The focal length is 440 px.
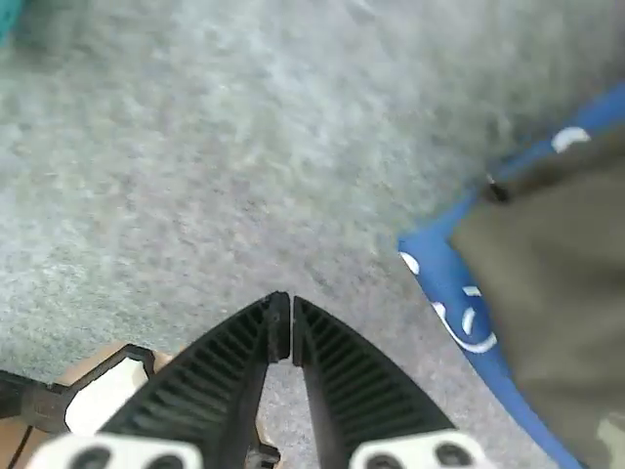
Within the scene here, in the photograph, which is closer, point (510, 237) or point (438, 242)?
point (510, 237)

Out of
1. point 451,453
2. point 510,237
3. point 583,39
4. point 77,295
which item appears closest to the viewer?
point 451,453

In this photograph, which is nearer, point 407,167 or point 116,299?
point 407,167

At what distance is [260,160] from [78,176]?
3.42 inches

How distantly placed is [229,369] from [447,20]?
0.153m

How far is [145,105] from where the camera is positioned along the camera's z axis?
0.629 feet

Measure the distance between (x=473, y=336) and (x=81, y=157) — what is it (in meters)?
0.192

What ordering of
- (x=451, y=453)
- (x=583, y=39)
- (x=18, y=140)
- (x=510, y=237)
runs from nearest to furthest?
(x=451, y=453), (x=510, y=237), (x=583, y=39), (x=18, y=140)

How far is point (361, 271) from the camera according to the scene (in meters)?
0.227

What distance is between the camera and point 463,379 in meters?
0.259

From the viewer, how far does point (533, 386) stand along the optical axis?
0.167m

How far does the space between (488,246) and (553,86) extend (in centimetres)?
8.1

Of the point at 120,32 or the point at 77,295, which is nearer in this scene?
the point at 120,32

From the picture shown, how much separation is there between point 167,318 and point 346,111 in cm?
14.9

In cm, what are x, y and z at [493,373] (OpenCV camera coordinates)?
(7.3, 5.9, 18.7)

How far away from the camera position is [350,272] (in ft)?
0.746

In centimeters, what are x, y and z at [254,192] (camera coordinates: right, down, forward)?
(-3.2, -2.0, 20.9)

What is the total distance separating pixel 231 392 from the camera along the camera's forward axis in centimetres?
9.2

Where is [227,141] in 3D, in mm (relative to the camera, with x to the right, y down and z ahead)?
(-43, -42, 197)

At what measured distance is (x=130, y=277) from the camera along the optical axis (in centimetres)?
23.4

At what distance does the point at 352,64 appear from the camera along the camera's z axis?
7.13 inches

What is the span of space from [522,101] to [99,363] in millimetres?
269

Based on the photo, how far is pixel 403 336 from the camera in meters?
0.246
